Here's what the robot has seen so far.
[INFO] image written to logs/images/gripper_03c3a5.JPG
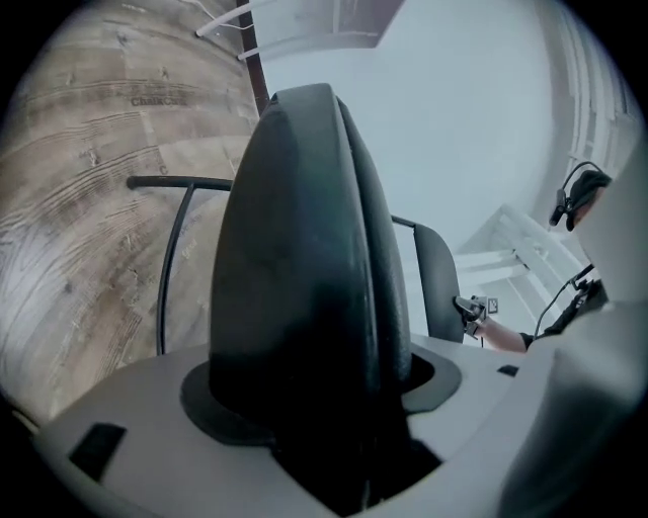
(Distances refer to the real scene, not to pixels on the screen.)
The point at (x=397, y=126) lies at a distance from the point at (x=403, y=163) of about 24.5cm.
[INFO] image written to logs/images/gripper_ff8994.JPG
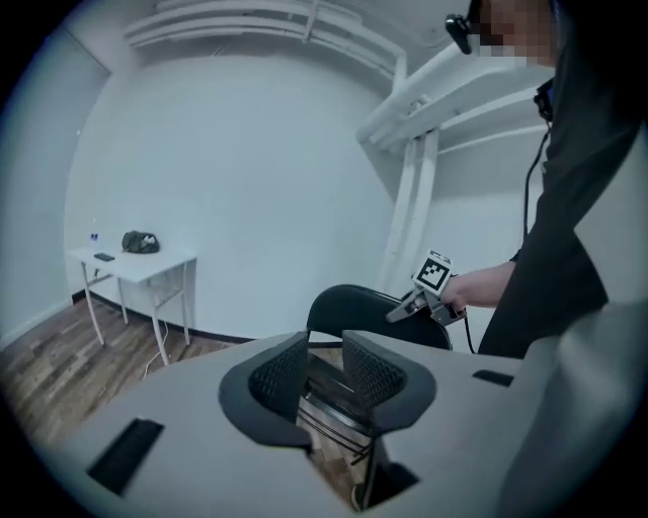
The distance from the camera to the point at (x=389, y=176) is 134.9cm.
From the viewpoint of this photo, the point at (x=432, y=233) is 99.4cm away.
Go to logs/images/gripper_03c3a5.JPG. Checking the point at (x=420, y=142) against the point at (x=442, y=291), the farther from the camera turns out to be the point at (x=420, y=142).
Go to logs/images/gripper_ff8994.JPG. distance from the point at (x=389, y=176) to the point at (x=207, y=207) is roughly 164.7cm
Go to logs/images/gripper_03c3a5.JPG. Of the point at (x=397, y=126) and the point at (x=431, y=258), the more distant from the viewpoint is the point at (x=397, y=126).
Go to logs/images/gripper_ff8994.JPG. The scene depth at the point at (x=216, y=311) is 111.9cm.
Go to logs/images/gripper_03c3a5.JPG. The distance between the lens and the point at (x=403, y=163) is 87.3cm.
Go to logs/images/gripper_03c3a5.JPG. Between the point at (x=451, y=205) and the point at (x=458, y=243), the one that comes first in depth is the point at (x=451, y=205).
